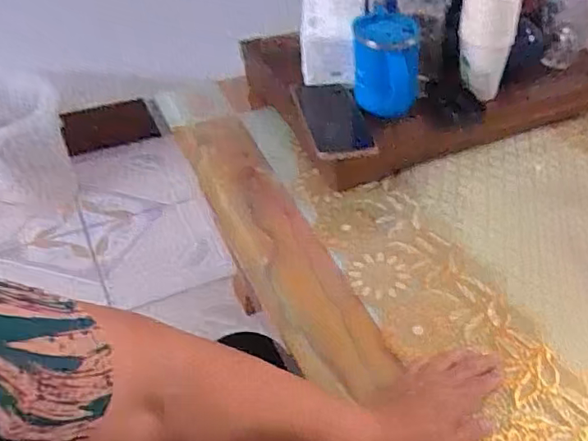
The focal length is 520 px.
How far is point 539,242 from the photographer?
60.4 centimetres

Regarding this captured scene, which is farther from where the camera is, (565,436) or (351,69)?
(351,69)

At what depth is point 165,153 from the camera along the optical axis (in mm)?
1484

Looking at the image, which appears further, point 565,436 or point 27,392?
point 565,436

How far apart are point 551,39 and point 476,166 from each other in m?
0.224

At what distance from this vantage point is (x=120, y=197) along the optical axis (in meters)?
1.391

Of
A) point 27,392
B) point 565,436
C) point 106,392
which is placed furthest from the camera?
point 565,436

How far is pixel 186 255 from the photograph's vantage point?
1305 mm

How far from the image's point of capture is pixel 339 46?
716mm

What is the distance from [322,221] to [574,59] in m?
0.473

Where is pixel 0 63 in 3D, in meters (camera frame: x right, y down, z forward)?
(-0.585, -0.311, 1.347)

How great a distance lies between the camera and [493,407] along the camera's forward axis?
0.447 meters

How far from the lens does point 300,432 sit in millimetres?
377

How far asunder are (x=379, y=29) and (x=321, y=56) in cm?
10.4

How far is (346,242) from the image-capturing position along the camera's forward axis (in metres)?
0.645

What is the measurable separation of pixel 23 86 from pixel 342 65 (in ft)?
2.979

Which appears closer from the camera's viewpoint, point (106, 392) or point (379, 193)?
point (106, 392)

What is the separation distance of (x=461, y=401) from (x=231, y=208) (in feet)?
1.257

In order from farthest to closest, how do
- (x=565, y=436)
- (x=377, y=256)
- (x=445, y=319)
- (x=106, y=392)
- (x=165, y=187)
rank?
(x=165, y=187)
(x=377, y=256)
(x=445, y=319)
(x=565, y=436)
(x=106, y=392)

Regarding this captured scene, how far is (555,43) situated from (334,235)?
448 mm

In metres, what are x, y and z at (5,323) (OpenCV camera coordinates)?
(-0.128, 0.051, 0.275)

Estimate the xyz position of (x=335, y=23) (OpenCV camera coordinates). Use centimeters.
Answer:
(6.3, -24.6, 71.7)

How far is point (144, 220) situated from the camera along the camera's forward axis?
1367 millimetres
